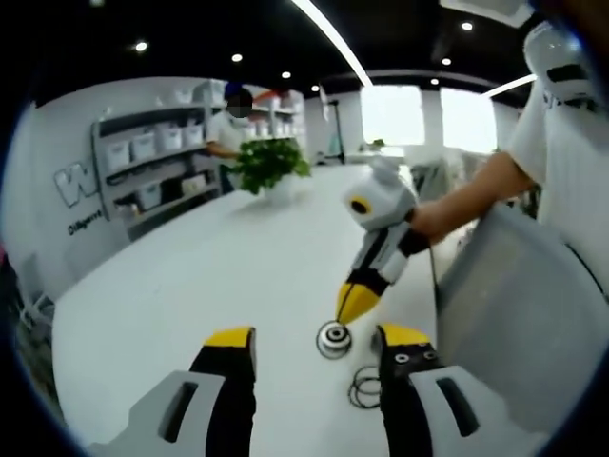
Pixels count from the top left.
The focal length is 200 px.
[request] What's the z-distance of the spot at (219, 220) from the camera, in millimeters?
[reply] 808 millimeters.
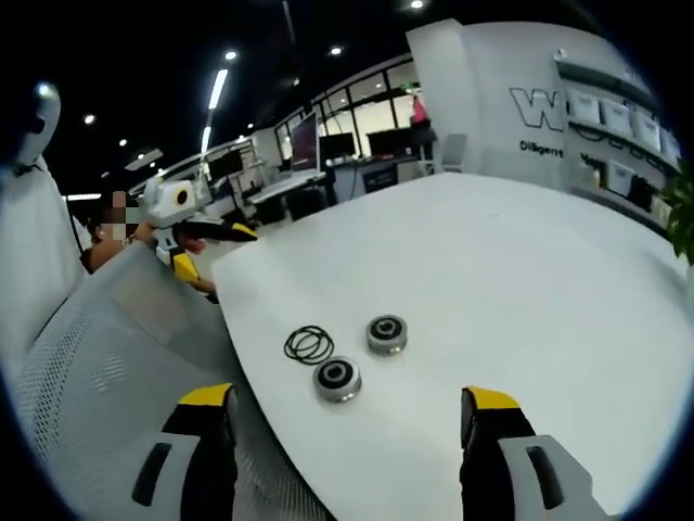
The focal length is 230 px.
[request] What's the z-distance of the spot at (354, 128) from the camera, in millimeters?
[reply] 3429 millimeters.
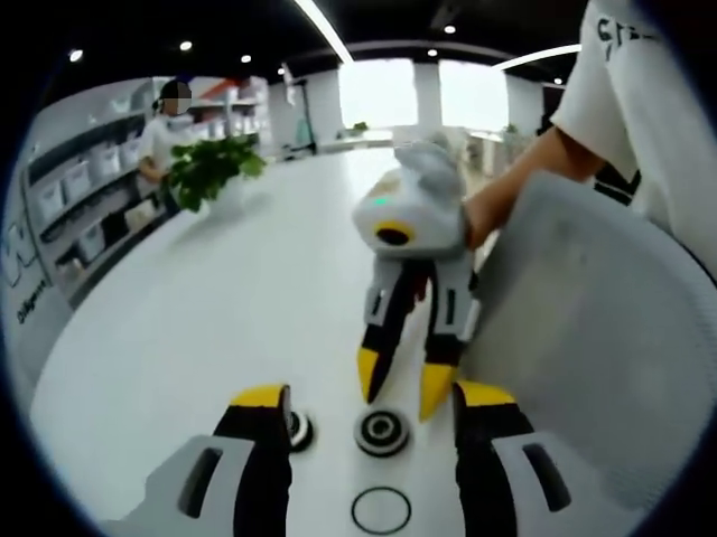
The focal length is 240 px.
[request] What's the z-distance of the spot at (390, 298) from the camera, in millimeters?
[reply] 196 millimeters.
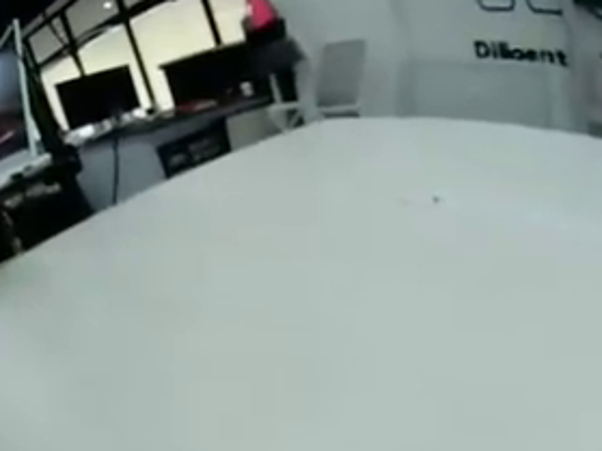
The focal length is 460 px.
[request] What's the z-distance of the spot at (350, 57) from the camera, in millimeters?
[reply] 2168 millimeters.
